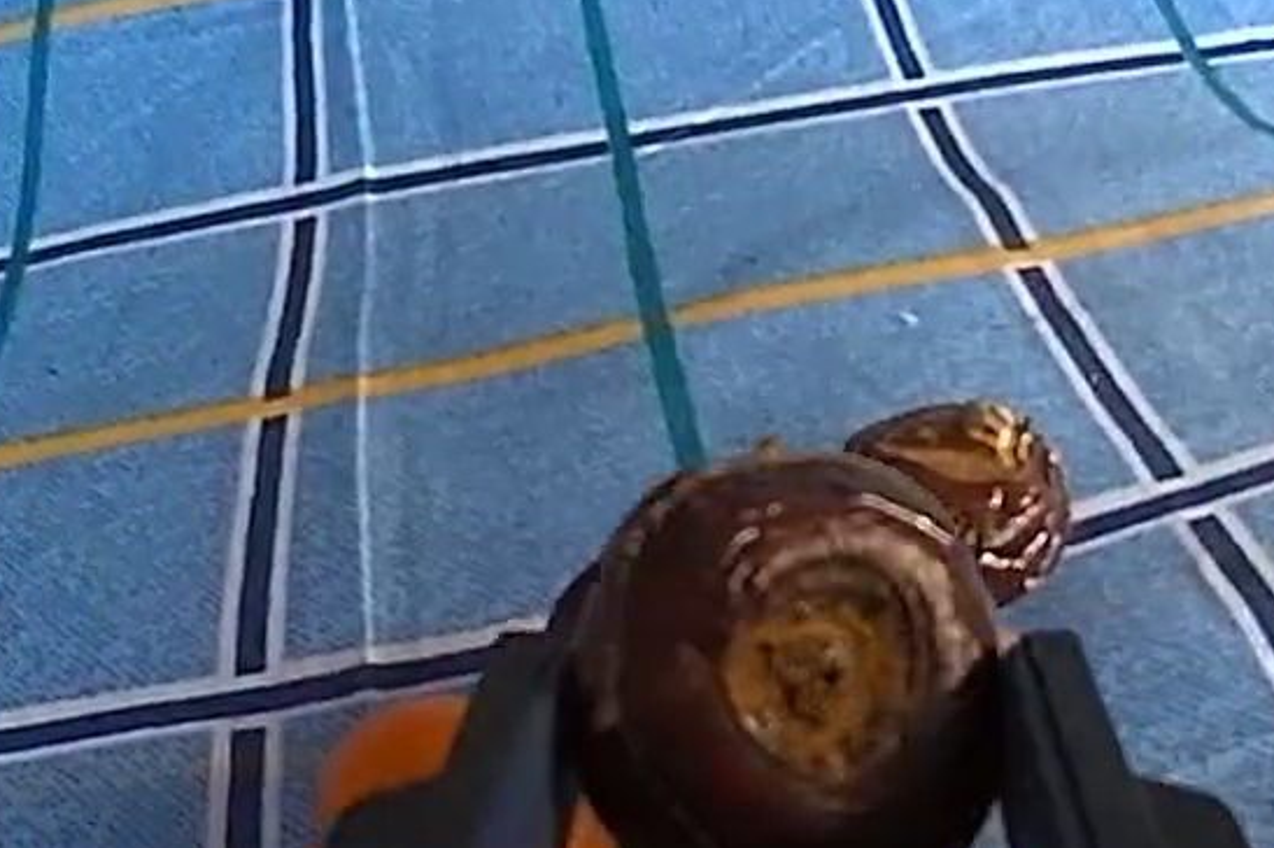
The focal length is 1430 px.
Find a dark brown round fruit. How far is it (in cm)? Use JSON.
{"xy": [779, 721], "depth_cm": 11.0}
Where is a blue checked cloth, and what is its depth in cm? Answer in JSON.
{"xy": [131, 331], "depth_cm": 30.1}
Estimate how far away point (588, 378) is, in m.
0.27
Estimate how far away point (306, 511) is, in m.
0.24
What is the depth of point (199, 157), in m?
0.34
